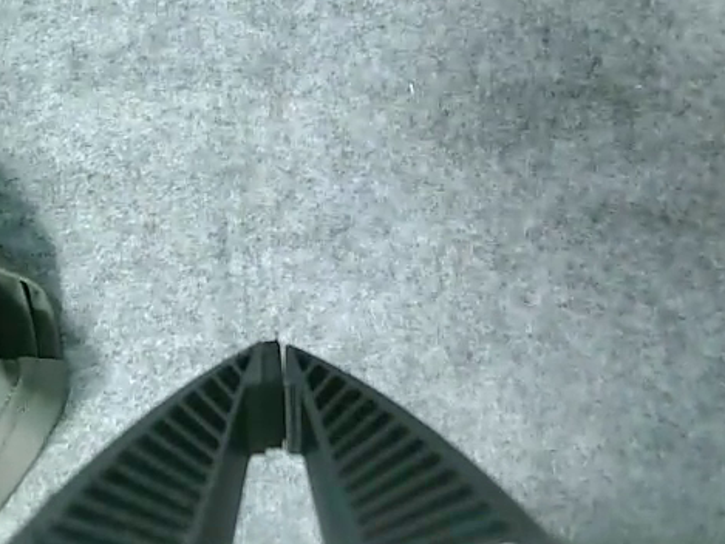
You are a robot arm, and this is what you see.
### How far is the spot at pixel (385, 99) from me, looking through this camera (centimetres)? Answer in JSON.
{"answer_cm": 21.6}

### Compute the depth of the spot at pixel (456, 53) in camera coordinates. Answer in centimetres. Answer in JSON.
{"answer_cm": 21.3}

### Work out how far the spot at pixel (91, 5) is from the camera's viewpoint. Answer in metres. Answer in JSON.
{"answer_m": 0.205}

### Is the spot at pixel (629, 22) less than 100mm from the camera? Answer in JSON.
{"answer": false}

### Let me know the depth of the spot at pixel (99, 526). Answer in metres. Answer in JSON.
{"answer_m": 0.086}

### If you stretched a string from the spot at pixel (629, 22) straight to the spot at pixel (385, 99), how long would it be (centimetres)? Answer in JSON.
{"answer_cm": 7.5}

